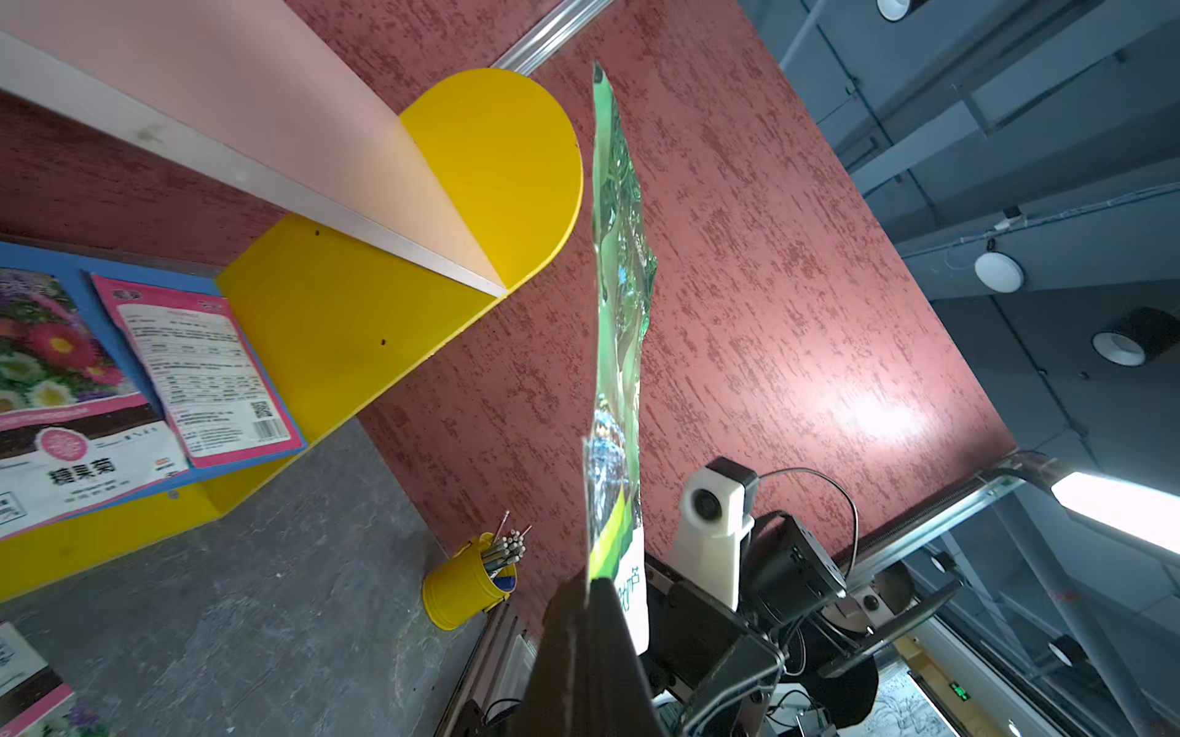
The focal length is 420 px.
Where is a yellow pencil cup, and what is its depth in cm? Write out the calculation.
Position in the image: (461, 592)
Edges: (449, 560), (486, 611)
Size in pixels = sqrt((486 - 449)**2 + (611 - 560)**2) = 63 px
Physical size ~ 9.2 cm
Distance = focal length * physical size / size in pixels = 420 * 9.2 / 63 = 61.3 cm
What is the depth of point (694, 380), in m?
0.76
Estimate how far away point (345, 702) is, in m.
0.47
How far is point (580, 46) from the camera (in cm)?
72.1
